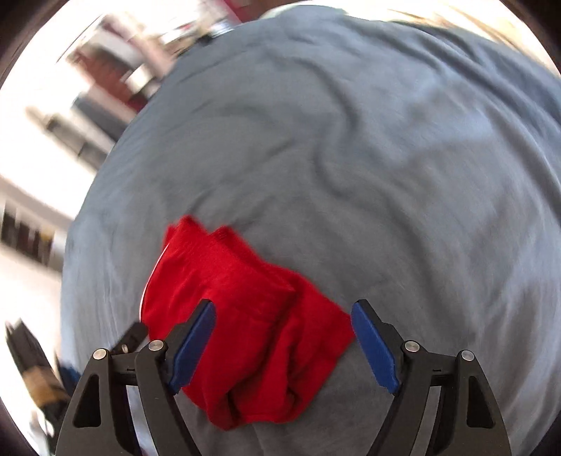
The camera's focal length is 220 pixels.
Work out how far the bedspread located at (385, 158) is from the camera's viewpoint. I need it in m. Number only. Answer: 0.161
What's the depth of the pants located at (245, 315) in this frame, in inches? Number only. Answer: 5.4
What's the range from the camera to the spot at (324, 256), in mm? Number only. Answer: 160
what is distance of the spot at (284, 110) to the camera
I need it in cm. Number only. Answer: 24.6
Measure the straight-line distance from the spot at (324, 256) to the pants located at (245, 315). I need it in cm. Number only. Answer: 7.1
